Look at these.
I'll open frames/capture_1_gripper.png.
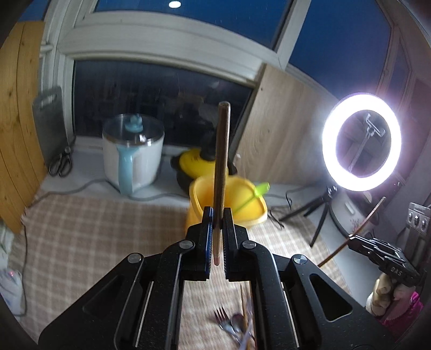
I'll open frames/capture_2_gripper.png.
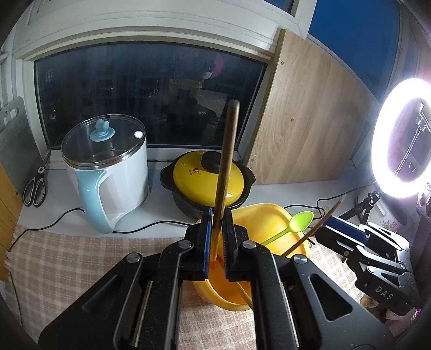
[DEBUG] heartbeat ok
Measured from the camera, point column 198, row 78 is 35.3 cm away.
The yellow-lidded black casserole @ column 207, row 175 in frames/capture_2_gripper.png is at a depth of 29.9 cm.
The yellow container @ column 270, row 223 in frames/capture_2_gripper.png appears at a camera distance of 22.6 cm.
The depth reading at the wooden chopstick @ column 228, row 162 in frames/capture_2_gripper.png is 8.7 cm.
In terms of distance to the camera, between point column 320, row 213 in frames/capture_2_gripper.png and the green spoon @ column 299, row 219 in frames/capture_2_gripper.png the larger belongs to point column 320, row 213 in frames/capture_2_gripper.png.
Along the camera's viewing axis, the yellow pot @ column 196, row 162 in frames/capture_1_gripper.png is 44.0 cm out.
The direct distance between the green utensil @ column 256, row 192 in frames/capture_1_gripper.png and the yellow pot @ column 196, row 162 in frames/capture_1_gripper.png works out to 18.0 cm.
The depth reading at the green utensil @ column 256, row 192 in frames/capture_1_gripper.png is 34.5 cm.
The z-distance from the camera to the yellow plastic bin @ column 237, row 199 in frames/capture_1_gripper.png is 37.6 cm.
